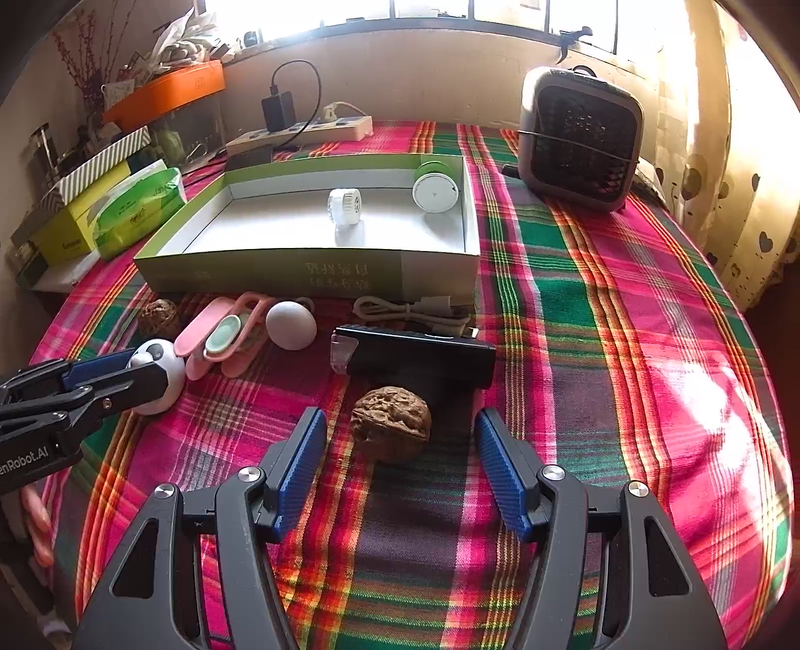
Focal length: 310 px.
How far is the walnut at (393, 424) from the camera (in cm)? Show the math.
Real size: about 2.9 cm
Endpoints: (350, 419), (430, 429)
Size in pixels = sqrt((430 - 350)^2 + (429 - 419)^2) = 81 px
Distance = focal length * real size / size in pixels = 310 * 2.9 / 81 = 11.1 cm
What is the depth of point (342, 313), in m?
0.165
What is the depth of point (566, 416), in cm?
12.2
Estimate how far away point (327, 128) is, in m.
0.370
